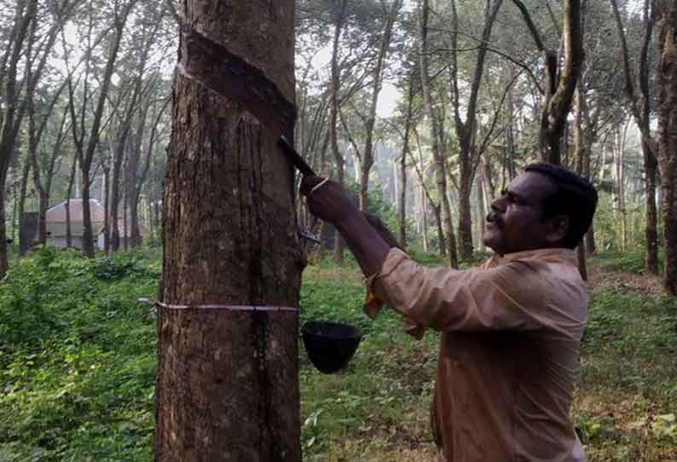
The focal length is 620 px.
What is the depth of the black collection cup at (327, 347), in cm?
196.1
